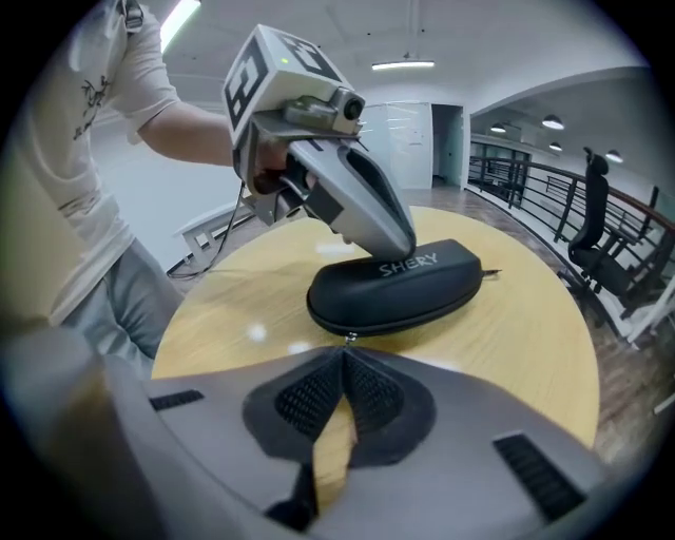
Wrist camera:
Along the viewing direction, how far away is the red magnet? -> I don't see a red magnet.
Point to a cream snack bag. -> I don't see a cream snack bag.
Find the case. Give the pixel, then the depth in meters. -> column 397, row 285, 0.120 metres
